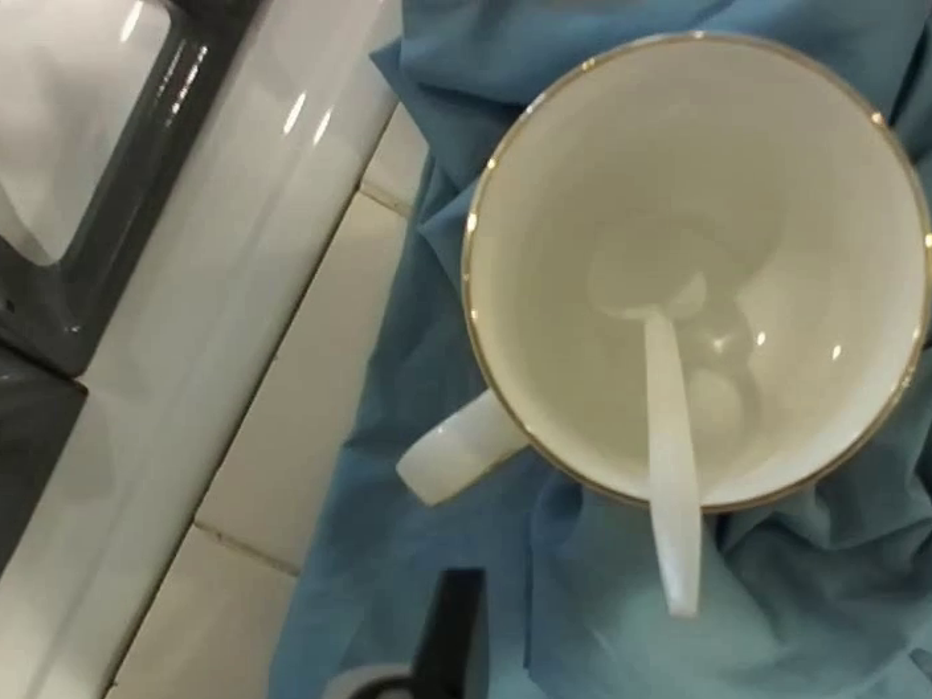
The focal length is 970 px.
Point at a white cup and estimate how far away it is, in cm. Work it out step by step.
Location: (700, 162)
Endpoints: (466, 235), (915, 361)
Size in the image = √((915 − 466)² + (361 − 235)²) = 466 px
Actual size ≈ 9.2 cm
Distance = focal length × actual size / size in the image = 970 × 9.2 / 466 = 19.2 cm
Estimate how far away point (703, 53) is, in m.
0.186
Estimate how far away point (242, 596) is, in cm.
30.5
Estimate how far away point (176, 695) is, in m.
0.310
